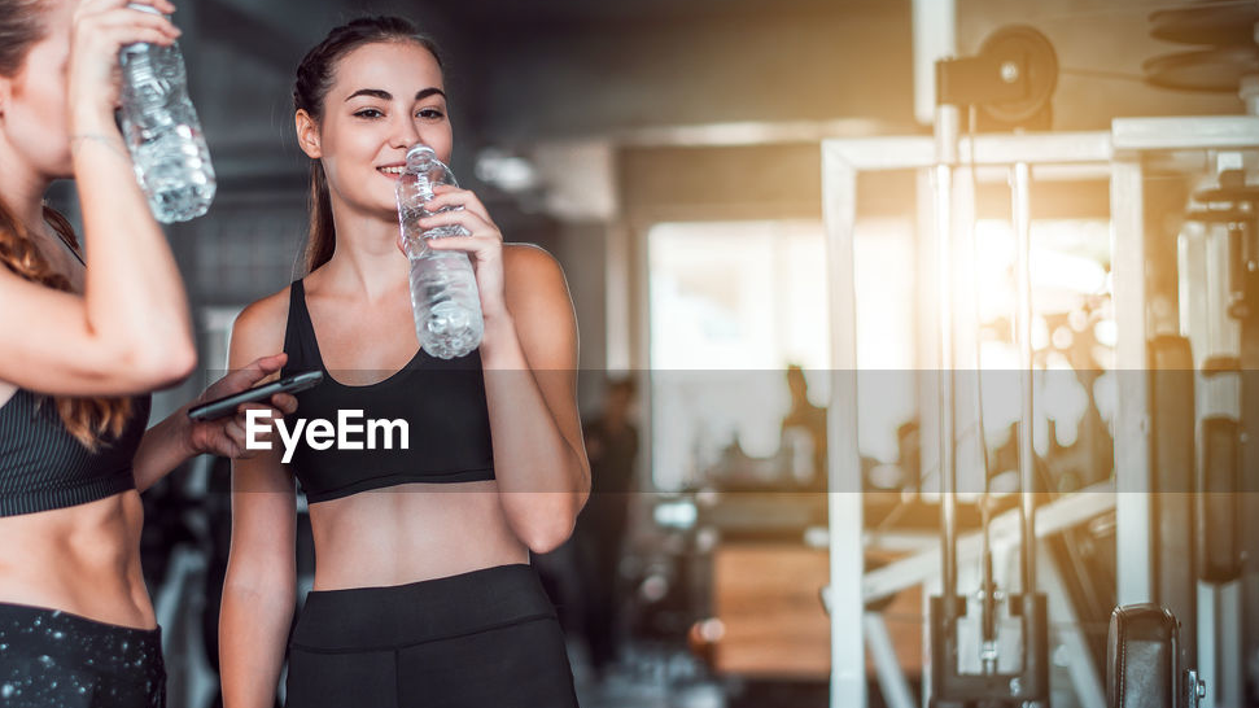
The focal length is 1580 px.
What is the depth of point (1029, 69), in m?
2.672
